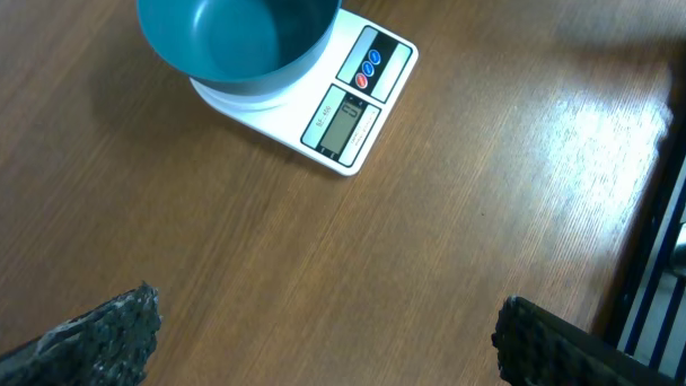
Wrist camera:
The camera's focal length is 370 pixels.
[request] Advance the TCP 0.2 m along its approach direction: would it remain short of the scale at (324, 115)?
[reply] yes
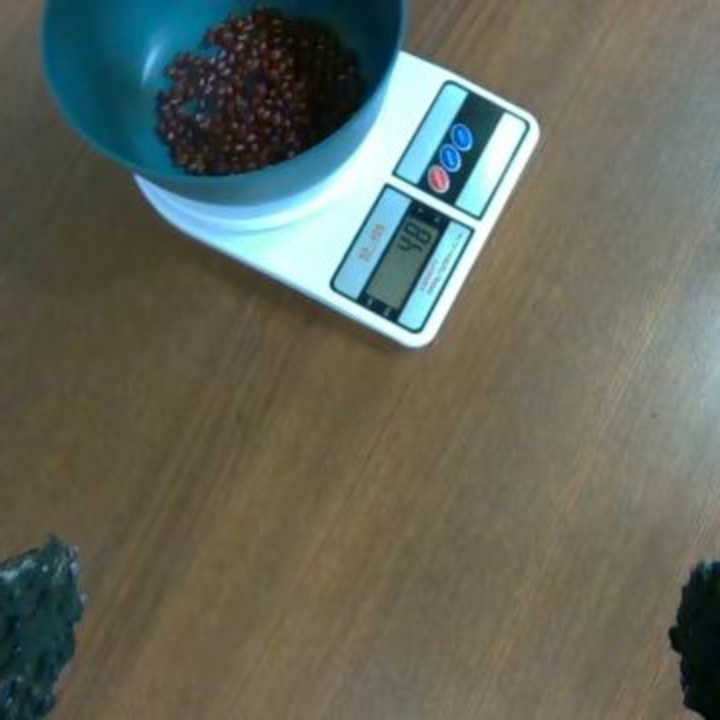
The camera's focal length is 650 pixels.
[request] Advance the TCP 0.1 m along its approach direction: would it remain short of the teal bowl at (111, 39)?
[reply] yes
